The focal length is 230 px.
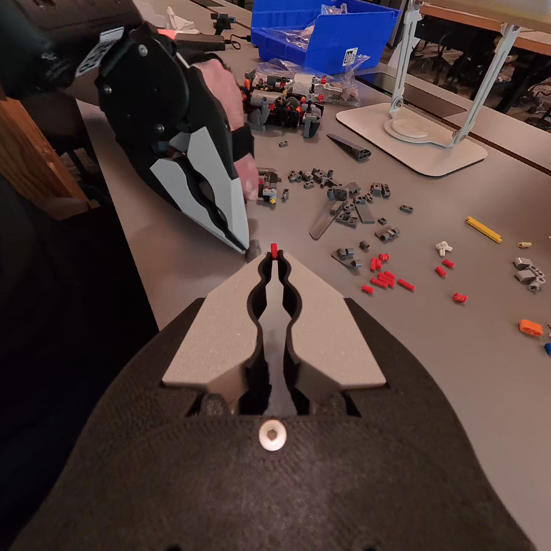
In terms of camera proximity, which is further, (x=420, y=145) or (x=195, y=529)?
(x=420, y=145)

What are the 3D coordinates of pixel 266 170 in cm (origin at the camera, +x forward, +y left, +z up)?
(29.1, 1.1, 13.2)

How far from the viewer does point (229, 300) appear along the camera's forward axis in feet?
0.303

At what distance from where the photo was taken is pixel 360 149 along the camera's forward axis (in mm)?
339

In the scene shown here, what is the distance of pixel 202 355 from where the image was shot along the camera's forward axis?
0.232 feet

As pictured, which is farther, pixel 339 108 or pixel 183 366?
pixel 339 108

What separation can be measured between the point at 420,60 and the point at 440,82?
1.741ft

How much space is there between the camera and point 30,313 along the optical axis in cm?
18.0

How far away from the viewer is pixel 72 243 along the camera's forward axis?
0.261 meters

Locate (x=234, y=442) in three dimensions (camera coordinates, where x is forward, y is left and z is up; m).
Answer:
(0.048, 0.009, -0.035)

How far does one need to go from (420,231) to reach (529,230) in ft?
0.461

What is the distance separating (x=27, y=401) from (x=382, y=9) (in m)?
0.956

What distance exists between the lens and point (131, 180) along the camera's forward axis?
284 millimetres

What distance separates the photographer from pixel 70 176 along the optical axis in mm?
666

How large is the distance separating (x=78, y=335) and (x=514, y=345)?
388 mm

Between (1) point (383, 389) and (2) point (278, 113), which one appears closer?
(1) point (383, 389)

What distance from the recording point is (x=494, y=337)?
0.197 metres

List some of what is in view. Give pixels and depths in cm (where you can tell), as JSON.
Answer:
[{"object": "small red pin", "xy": [273, 250]}, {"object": "grey bench", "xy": [417, 372], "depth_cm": 6.7}, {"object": "yellow bar", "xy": [483, 229], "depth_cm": 26.9}]
